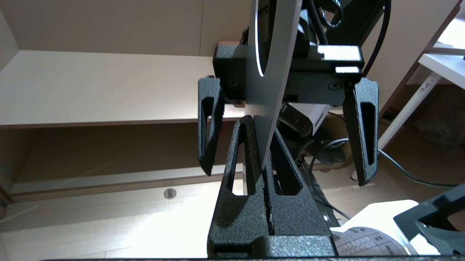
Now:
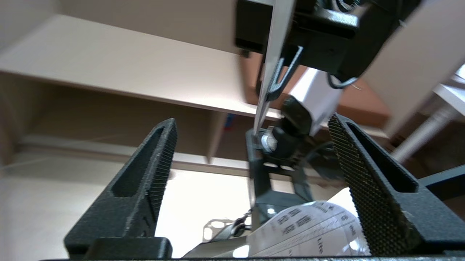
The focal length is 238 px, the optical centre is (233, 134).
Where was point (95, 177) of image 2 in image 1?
[96, 212]
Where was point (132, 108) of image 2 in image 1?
[118, 133]
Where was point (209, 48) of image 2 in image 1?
[185, 56]
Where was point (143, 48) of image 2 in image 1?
[118, 70]
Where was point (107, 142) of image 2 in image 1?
[101, 174]
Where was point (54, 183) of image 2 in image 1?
[54, 229]
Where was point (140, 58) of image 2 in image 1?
[117, 82]
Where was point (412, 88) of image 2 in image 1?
[395, 61]
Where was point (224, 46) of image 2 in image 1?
[201, 51]
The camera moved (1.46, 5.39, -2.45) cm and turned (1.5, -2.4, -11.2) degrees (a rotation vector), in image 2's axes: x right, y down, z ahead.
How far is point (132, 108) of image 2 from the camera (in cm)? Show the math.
Same point in image 1: (118, 133)
Lens distortion: small
Without the rotation = (118, 133) rotated by (-1.5, 2.4, 11.2) degrees = (132, 118)
Disparity in y = 118 − 108 = 10 px
Pixels from centre = 118 − 134 = -16 px
Depth = (focal length × move down − pixels from centre × move ahead) ÷ disparity = (238 × 5.39 − (-16) × (-2.45)) ÷ 10 = (1282.82 − 39.2) ÷ 10 = 1243.62 ÷ 10 = 124.4 cm
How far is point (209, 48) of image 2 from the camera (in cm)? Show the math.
Same point in image 1: (185, 56)
Lens distortion: small
Without the rotation = (185, 56) rotated by (-1.5, 2.4, 11.2) degrees = (211, 57)
Disparity in y = 57 − 48 = 9 px, too small to triangulate
Estimated depth ≈ 121.9 cm
